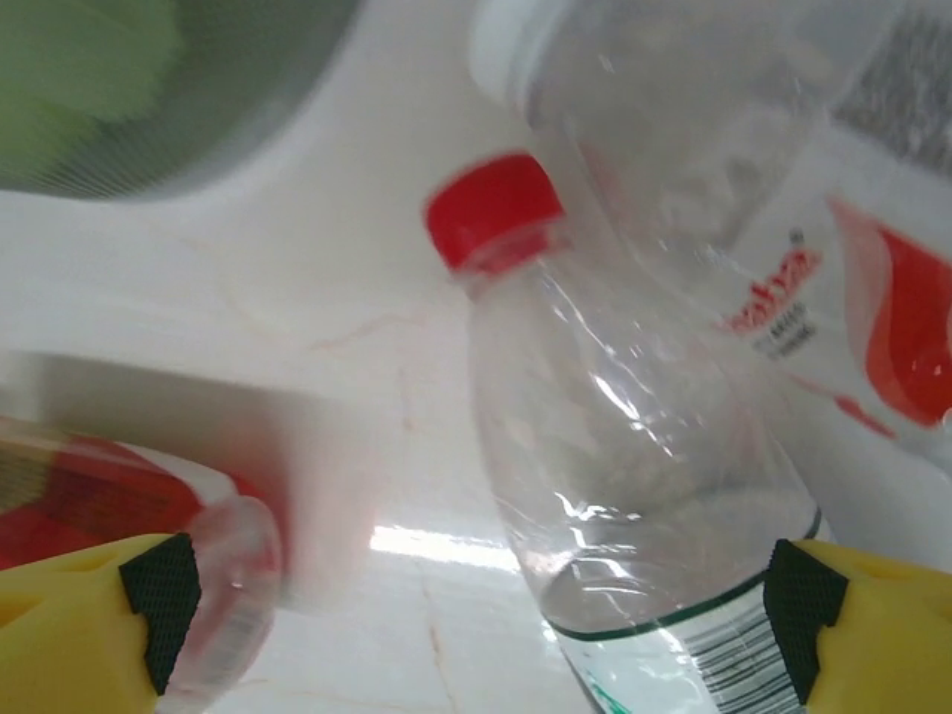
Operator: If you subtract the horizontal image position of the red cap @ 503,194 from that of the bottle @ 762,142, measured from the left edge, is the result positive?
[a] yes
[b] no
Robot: [a] yes
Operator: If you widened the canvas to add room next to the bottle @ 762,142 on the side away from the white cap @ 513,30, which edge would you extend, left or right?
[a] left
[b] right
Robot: [b] right
